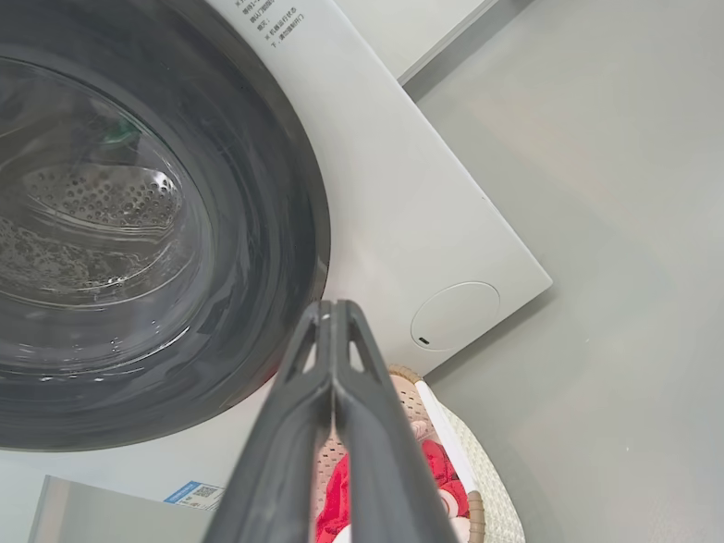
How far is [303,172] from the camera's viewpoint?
1.203ft

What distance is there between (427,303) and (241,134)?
26.2 centimetres

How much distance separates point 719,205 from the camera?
49.4 centimetres

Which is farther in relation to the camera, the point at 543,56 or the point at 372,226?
the point at 543,56

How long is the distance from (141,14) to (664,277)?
531 millimetres

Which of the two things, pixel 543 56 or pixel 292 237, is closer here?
pixel 292 237

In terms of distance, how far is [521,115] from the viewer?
2.675 ft

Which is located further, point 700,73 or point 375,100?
point 700,73

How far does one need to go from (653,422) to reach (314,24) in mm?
448

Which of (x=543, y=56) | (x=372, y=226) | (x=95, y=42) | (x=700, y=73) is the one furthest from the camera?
(x=543, y=56)

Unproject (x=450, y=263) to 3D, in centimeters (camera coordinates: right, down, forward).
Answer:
(9.3, -0.9, 47.9)

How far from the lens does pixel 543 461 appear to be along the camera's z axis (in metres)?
0.462

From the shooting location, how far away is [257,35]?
12.70 inches

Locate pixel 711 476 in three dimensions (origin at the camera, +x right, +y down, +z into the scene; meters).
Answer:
(0.291, 0.171, 0.364)

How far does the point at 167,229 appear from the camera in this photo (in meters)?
0.427

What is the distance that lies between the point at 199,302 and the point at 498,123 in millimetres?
650

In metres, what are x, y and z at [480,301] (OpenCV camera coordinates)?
(0.135, 0.034, 0.521)

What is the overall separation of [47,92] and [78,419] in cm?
31.7

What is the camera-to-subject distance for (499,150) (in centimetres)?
79.7

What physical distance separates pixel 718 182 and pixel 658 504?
35.6cm

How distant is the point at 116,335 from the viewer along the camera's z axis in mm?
446

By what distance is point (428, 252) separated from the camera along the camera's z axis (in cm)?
46.3

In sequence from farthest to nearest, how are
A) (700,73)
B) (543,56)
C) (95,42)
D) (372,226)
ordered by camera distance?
1. (543,56)
2. (700,73)
3. (372,226)
4. (95,42)
